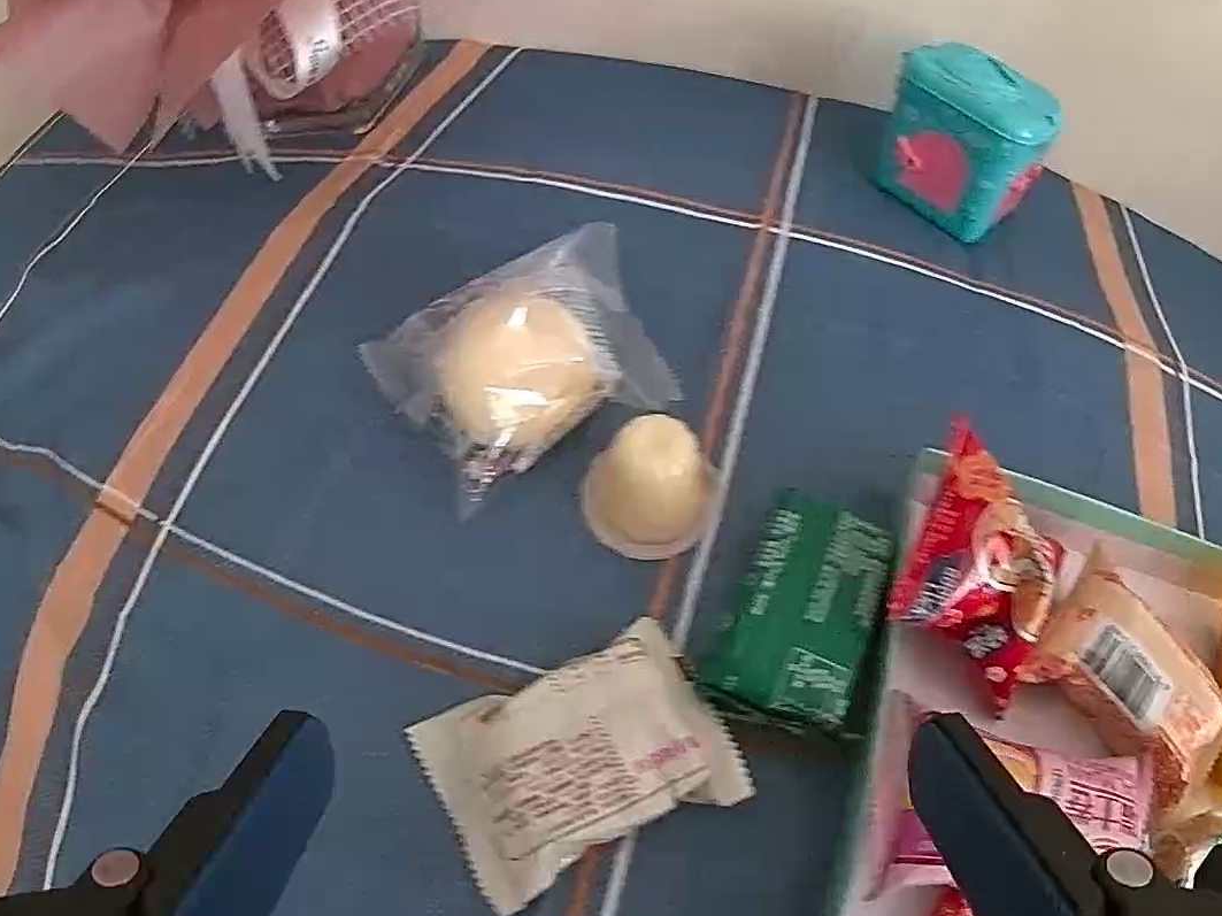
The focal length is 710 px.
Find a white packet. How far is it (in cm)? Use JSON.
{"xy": [520, 354], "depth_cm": 23.0}
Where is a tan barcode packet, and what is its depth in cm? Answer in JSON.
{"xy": [539, 775], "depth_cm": 19.1}
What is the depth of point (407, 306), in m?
0.288
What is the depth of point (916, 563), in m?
0.190
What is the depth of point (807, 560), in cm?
21.4
